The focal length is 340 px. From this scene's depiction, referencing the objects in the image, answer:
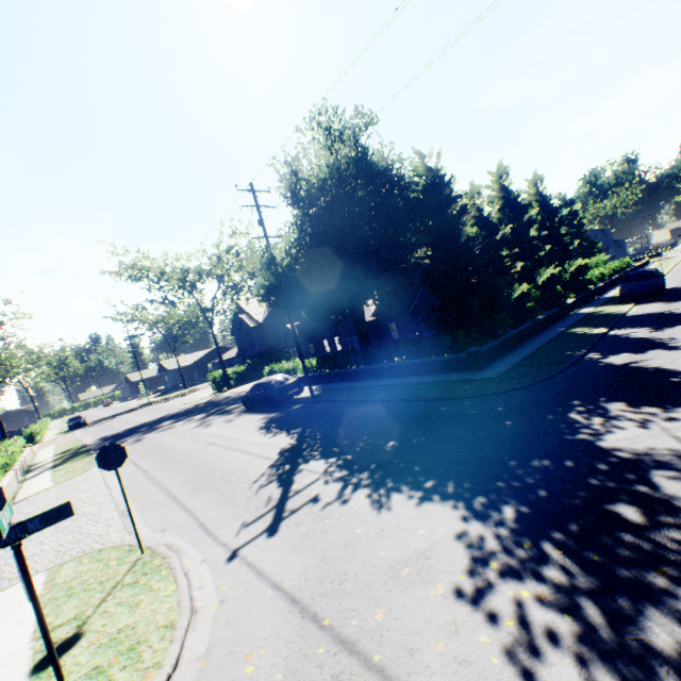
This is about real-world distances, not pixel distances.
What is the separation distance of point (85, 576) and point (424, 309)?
23648mm

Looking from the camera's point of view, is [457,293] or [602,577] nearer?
[602,577]

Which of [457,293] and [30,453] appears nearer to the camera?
[457,293]

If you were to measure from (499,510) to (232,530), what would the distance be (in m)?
5.19

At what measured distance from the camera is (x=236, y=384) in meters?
42.7

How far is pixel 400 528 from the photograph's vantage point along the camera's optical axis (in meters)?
5.53

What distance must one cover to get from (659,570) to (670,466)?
232cm

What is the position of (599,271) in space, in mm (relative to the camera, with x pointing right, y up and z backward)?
(24172, 6403, -31766)

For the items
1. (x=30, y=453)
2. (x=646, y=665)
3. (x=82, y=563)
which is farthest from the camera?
(x=30, y=453)

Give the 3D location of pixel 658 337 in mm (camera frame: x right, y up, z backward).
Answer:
(11165, 94, -11969)

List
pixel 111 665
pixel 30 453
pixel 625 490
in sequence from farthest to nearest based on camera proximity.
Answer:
pixel 30 453 → pixel 625 490 → pixel 111 665

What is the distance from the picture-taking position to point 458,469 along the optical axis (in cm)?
684

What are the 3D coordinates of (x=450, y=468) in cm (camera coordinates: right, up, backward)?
(225, -262, -697)

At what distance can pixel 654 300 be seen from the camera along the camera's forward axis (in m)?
19.2

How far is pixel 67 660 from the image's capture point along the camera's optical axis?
182 inches

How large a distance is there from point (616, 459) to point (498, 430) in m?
2.55

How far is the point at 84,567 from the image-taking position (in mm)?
7020

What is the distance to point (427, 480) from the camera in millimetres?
6773

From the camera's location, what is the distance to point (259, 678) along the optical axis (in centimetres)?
368

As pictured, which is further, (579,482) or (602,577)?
(579,482)

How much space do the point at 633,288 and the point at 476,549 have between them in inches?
889

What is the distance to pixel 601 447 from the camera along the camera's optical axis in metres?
6.19

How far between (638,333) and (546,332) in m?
5.08
